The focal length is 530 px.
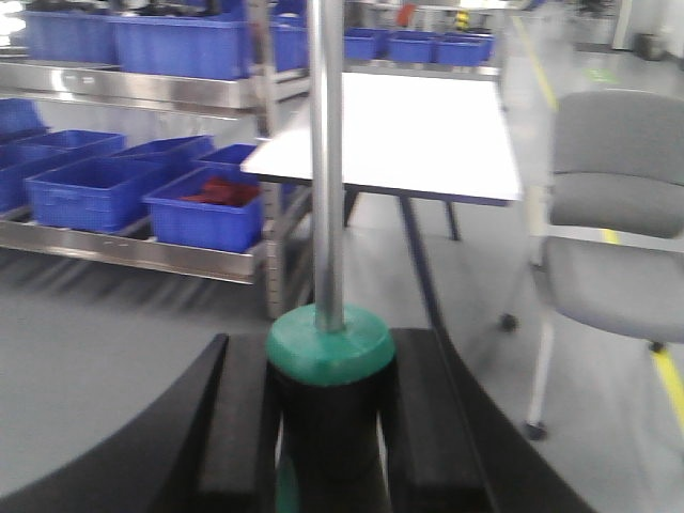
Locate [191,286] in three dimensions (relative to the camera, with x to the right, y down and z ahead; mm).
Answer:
(-552, 213, 2108)

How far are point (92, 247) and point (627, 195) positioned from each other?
165.7cm

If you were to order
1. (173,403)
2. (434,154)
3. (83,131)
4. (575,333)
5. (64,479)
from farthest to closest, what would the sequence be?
1. (83,131)
2. (575,333)
3. (434,154)
4. (173,403)
5. (64,479)

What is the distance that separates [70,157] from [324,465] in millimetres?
2340

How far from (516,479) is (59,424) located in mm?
1727

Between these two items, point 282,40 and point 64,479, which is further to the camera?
point 282,40

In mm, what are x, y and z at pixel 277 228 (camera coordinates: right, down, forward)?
(-172, -18, 1707)

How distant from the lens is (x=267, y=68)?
1454 millimetres

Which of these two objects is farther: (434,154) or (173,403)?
(434,154)

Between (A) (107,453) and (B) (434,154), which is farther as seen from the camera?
(B) (434,154)

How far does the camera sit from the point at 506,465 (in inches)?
2.93

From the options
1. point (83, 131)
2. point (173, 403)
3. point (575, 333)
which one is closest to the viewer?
point (173, 403)

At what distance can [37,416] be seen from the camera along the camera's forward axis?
1.54 metres

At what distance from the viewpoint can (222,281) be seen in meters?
2.14

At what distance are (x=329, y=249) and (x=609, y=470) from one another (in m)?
1.60

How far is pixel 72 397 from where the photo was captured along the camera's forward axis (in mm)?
1606

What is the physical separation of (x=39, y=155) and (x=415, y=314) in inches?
66.02

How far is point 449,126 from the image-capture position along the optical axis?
158.7 cm

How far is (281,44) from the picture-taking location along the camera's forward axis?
160.1 cm

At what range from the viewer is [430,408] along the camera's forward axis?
3.54 inches

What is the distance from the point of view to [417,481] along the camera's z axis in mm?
74

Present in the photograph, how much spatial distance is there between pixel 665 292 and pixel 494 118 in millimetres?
689

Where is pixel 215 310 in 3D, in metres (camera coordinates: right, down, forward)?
(-0.430, 0.288, 1.974)
